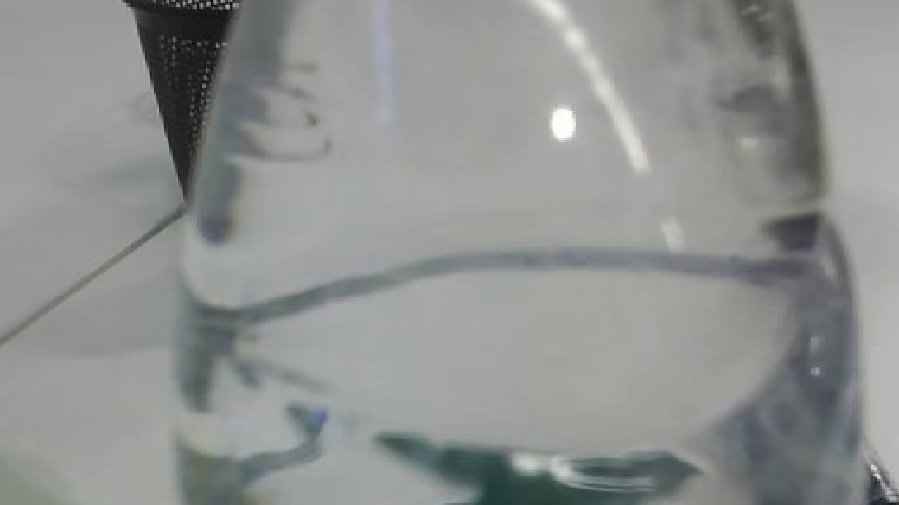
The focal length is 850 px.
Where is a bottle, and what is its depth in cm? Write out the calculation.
Location: (517, 422)
Endpoints: (177, 380), (854, 380)
Size in pixels = 854 - 177 = 677 px
Actual size ≈ 19.8 cm
Distance = focal length · actual size / size in pixels = 850 · 19.8 / 677 = 24.9 cm
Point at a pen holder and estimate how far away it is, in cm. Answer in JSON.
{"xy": [184, 33], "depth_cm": 22.0}
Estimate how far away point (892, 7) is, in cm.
54.7
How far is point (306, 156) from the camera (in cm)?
31.0
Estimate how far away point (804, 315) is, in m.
0.274
